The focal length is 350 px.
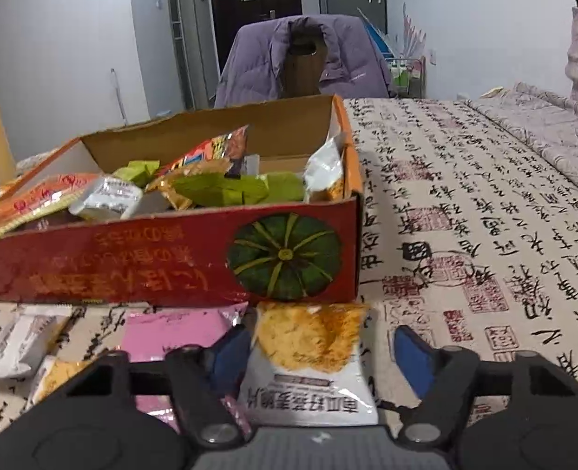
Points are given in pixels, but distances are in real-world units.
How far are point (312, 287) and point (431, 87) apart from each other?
6.021 feet

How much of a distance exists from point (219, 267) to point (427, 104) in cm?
53.5

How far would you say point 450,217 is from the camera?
0.254 meters

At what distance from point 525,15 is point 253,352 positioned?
1.119 meters

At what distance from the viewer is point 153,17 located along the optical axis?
244.0 centimetres

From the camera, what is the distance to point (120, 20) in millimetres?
2076

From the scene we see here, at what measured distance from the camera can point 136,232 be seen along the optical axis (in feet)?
0.555

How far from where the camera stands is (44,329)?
17.9 cm

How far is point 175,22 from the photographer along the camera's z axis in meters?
2.975

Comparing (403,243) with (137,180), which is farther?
(137,180)

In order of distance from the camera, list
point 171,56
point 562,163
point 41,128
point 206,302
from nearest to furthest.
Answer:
point 206,302 → point 562,163 → point 41,128 → point 171,56

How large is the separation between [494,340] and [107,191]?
0.295 metres

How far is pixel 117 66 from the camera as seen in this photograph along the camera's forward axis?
2.289 meters

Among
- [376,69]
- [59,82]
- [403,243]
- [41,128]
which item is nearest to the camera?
[403,243]

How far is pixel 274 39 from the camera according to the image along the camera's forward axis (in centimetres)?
101.1

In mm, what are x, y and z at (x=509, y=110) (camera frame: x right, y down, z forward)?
(376, -224, 486)

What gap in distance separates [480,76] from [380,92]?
1.444 ft

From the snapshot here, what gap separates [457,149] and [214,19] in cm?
466.8

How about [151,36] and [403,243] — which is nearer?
[403,243]

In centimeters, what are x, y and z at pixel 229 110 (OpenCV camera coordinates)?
(-6.5, -13.3, 35.0)

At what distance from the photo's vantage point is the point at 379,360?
0.525ft

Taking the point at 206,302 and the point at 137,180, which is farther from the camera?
the point at 137,180

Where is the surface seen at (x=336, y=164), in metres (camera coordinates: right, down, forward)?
(0.026, -0.039, 0.188)
